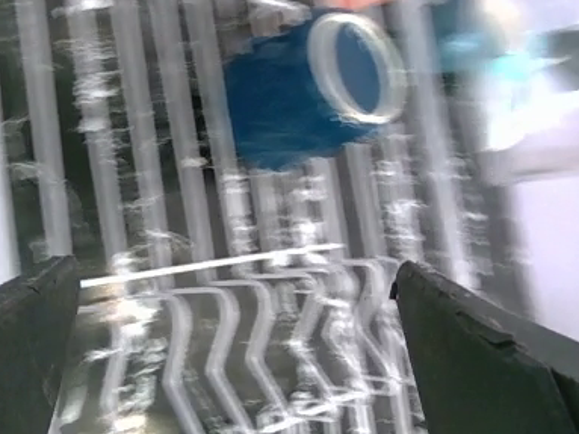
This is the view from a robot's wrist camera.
Input: Would the dish rack at 65,15 mostly fit inside a crop of the image's right half? Format: JSON
Output: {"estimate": "no"}
Input: Which side edge of the frame is the dish rack at 65,15 farthest from: left or right? Format: JSON
Output: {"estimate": "right"}
